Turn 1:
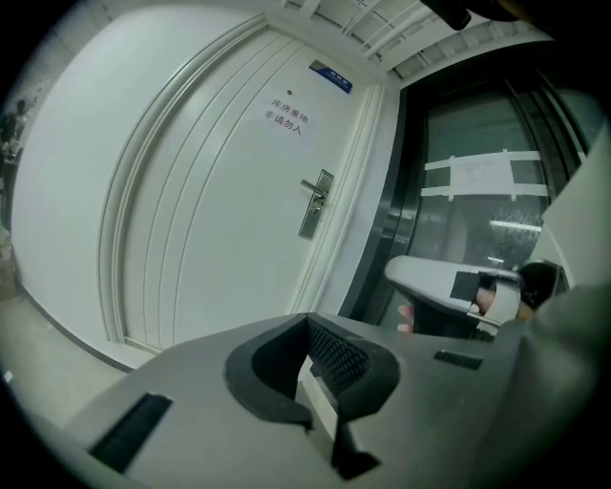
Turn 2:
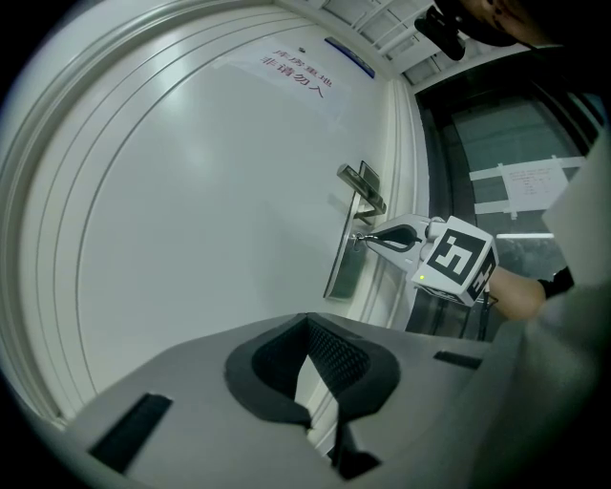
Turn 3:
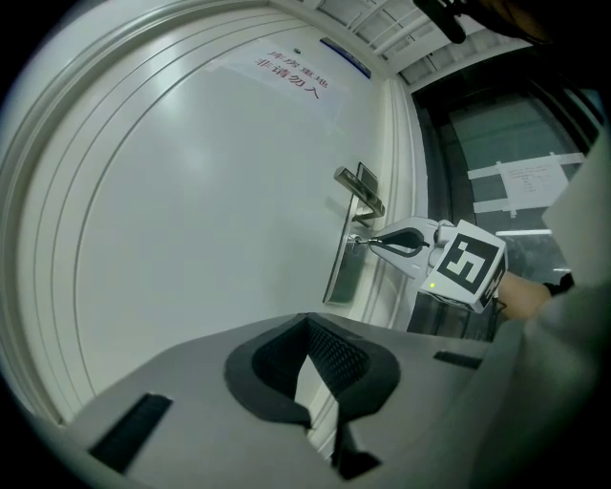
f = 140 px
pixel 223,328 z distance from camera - 7.2 in
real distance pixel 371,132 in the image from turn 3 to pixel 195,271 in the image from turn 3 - 22.1 in
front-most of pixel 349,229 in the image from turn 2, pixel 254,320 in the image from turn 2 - Pixel 254,320 in the image from turn 2
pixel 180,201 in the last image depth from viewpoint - 6.3 in
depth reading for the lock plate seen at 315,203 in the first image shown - 25.9 in
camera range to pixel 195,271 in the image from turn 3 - 6.6 in
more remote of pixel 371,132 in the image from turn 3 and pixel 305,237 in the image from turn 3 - Pixel 371,132 in the image from turn 3
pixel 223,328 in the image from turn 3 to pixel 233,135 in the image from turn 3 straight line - 12.1 in
